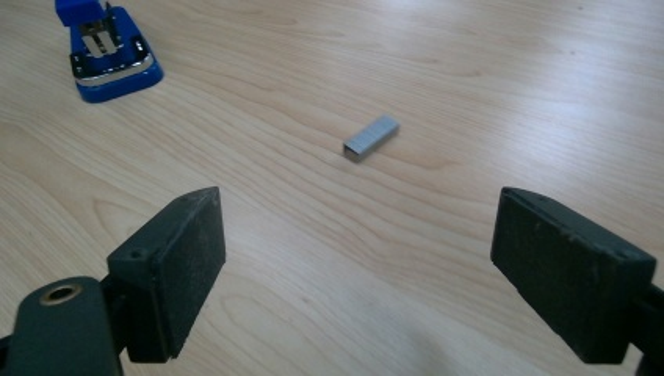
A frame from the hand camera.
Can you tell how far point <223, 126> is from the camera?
roughly 21.9 centimeters
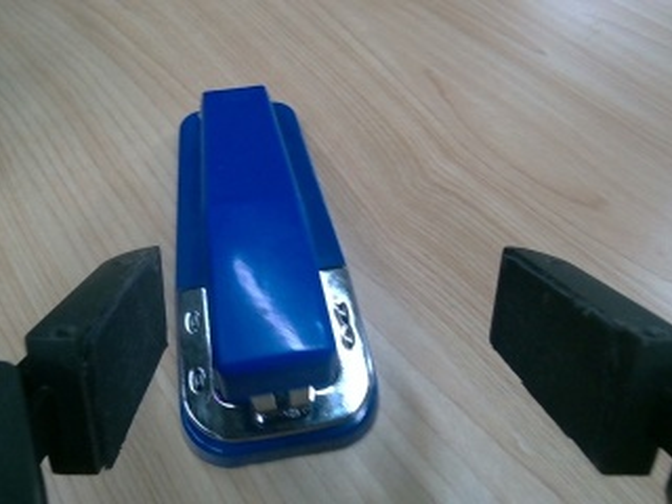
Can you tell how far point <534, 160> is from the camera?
roughly 19.6 centimeters
